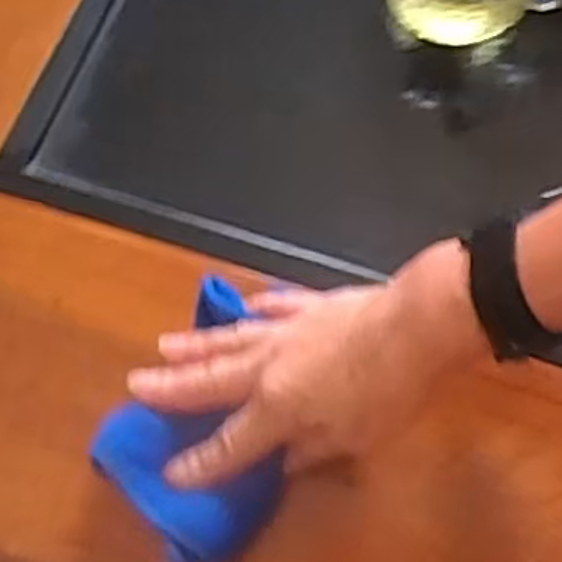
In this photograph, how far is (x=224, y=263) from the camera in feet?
1.72

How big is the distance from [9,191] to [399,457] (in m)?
0.27

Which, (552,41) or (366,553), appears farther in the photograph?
(552,41)

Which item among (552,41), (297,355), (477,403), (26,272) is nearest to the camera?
(297,355)

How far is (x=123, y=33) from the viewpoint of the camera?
1.917 feet

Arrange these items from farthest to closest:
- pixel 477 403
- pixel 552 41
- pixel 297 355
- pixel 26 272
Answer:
pixel 552 41
pixel 26 272
pixel 477 403
pixel 297 355

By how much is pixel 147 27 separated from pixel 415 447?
0.31m

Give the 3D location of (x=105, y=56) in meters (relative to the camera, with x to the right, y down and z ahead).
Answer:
(-0.108, -0.139, 0.576)

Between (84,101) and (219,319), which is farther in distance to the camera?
(84,101)

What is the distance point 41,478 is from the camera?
1.607 feet

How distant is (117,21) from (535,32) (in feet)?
0.90

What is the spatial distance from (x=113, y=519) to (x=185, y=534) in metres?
0.05

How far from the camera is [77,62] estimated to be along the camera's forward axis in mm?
576

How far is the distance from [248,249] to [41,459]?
15.4 centimetres

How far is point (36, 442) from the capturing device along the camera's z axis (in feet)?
1.63

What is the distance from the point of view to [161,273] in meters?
0.52

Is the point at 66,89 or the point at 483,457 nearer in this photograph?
the point at 483,457

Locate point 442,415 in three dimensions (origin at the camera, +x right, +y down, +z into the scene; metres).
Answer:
(0.084, 0.070, 0.479)

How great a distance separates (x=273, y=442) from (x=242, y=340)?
0.189ft

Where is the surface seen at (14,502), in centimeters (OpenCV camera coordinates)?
(-13.3, 11.1, 48.6)

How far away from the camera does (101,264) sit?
52.9 centimetres

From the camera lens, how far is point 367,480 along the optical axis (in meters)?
0.47

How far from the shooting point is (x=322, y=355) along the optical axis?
418mm
